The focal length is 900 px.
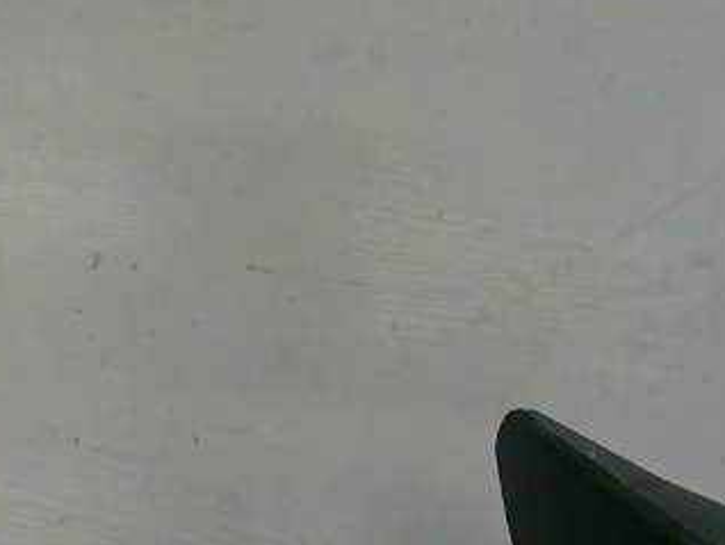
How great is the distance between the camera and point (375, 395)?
31.8 centimetres

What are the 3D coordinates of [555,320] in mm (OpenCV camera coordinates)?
(65, 17, 318)

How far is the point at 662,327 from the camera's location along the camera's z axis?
31.6 centimetres

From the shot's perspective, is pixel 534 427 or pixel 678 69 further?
pixel 678 69

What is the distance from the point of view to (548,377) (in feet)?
1.036

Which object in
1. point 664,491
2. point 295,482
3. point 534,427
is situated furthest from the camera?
point 295,482

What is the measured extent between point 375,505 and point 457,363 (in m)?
0.057

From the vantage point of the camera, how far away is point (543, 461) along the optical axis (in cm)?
13.1

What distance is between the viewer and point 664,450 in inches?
12.24

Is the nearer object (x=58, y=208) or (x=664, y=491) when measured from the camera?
(x=664, y=491)

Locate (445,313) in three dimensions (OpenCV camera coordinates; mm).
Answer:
(28, 15, 320)

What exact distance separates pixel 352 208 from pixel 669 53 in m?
0.120

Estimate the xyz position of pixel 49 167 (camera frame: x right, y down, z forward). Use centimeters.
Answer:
(-12.0, -4.0, 33.4)

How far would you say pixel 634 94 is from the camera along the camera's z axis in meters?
0.325

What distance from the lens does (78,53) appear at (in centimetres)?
33.8

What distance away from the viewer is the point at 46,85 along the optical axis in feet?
1.108

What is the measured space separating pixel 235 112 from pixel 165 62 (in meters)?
0.034

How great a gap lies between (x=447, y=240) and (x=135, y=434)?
0.436ft

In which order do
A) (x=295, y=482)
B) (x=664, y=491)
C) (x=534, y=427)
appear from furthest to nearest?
(x=295, y=482) → (x=534, y=427) → (x=664, y=491)

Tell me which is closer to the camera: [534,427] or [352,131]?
[534,427]

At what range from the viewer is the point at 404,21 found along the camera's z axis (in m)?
0.332

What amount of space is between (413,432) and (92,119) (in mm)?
167

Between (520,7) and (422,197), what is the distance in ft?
0.245
